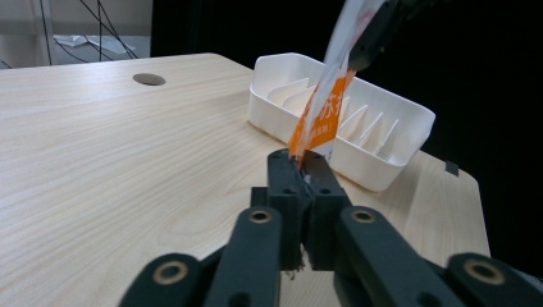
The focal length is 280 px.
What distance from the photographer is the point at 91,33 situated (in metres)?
1.39

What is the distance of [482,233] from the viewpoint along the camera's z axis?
34.2cm

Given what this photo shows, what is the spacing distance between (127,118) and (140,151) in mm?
71

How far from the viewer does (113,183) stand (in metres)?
0.25

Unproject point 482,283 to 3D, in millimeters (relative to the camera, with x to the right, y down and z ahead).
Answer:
(40, 24, 52)

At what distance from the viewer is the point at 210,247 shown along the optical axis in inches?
8.71

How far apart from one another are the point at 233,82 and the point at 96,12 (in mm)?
1254

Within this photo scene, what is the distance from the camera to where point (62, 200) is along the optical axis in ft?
0.72

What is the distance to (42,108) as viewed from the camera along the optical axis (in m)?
0.31

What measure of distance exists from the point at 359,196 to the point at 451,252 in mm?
110

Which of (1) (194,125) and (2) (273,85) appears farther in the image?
(2) (273,85)

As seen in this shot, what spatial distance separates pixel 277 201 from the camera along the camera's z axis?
0.08 metres

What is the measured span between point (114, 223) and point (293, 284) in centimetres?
14.8

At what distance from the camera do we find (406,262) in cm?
5.5

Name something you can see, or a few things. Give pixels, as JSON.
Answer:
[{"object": "pouch", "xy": [324, 102]}]

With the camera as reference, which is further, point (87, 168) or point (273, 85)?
point (273, 85)

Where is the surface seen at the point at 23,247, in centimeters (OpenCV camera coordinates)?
(-16.4, 6.2, 18.3)

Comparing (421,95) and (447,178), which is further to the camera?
(421,95)
